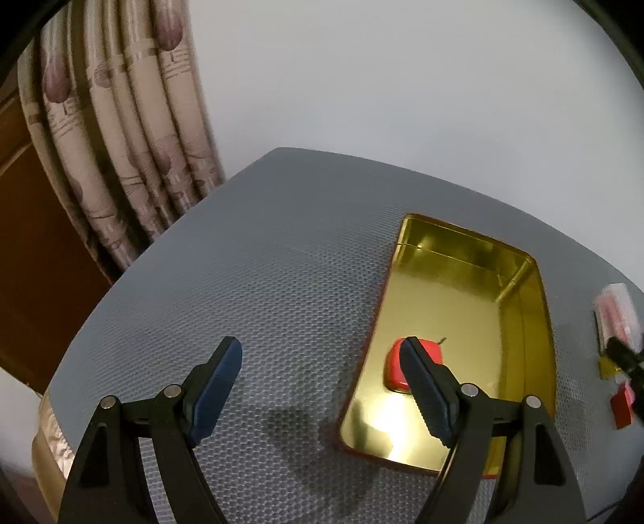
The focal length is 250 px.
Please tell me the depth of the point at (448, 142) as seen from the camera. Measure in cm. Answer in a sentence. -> The depth at the point at (448, 142) is 34.8 cm.
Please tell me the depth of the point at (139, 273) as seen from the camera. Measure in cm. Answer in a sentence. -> The depth at the point at (139, 273) is 27.7 cm.
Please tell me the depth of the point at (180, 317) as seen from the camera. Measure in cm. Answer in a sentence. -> The depth at the point at (180, 317) is 23.3 cm.
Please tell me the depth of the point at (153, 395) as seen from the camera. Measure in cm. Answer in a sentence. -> The depth at the point at (153, 395) is 17.5 cm.
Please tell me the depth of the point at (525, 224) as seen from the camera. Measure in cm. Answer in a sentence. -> The depth at the point at (525, 224) is 32.4 cm.
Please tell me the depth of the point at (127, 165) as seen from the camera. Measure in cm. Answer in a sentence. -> The depth at the point at (127, 165) is 39.4 cm.
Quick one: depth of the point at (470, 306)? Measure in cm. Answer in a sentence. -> In this image, the depth of the point at (470, 306) is roughly 22.9 cm.
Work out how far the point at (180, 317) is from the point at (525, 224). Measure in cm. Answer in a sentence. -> The actual distance between the point at (180, 317) and the point at (525, 224) is close to 53.9 cm.
